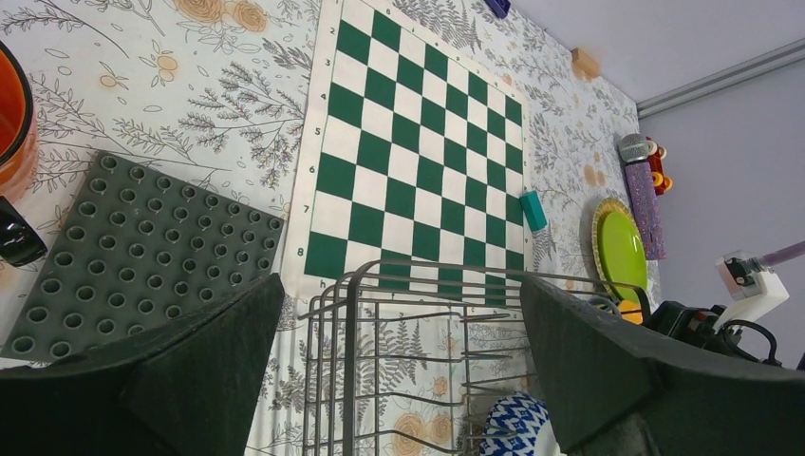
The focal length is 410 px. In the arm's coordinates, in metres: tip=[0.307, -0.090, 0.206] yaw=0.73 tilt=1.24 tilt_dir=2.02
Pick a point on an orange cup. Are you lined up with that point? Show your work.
Orange cup: pixel (21, 113)
Spot straight below the gripper: (235, 313)
Gap right in the image ≈ -0.125 m
Gap up in the image ≈ 0.075 m
Image right, in the arm's axes = (cos(yaw), sin(yaw)) = (cos(0.73), sin(0.73)) = (0.745, 0.667)
Image up, in the arm's axes = (-sin(yaw), cos(yaw)) = (-0.667, 0.745)
Move = gap right × image right + gap up × image up = -0.125 × (0.745, 0.667) + 0.075 × (-0.667, 0.745) = (-0.143, -0.028) m
Goal = tip + move = (0.307, -0.090) + (-0.143, -0.028) = (0.164, -0.118) m
Distance to move = √((-0.143)² + (-0.028)²) = 0.146 m
Lined up (within 0.02 m)? 0.146 ≥ 0.02, so no
